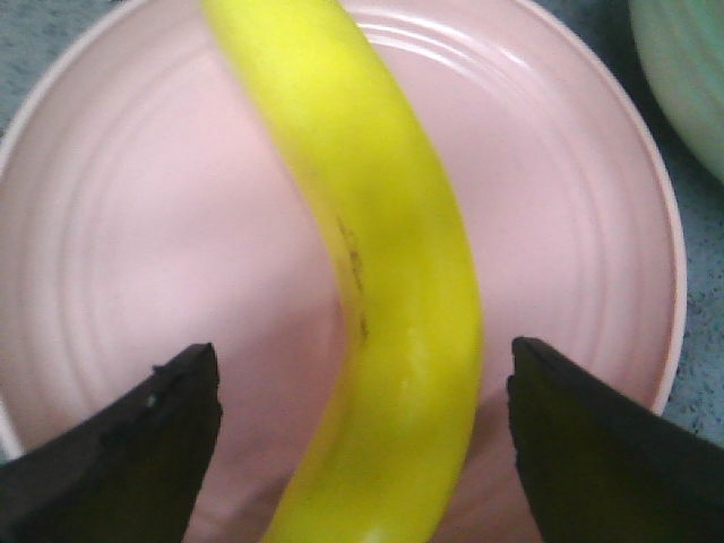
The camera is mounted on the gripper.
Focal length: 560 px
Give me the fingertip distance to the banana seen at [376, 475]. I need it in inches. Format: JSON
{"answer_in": 0.7}
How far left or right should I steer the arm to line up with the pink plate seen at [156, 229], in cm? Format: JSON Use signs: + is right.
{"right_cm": -6.4}
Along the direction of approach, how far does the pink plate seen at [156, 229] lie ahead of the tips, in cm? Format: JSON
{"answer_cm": 7.1}
